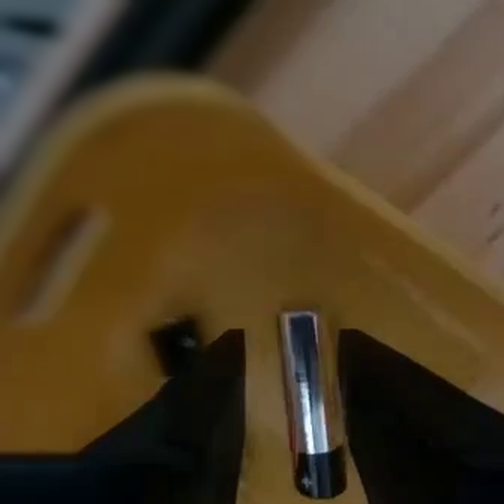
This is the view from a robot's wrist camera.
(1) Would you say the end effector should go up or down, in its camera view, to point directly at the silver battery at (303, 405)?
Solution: The answer is down.
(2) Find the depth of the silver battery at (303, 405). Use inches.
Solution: Close to 5in.
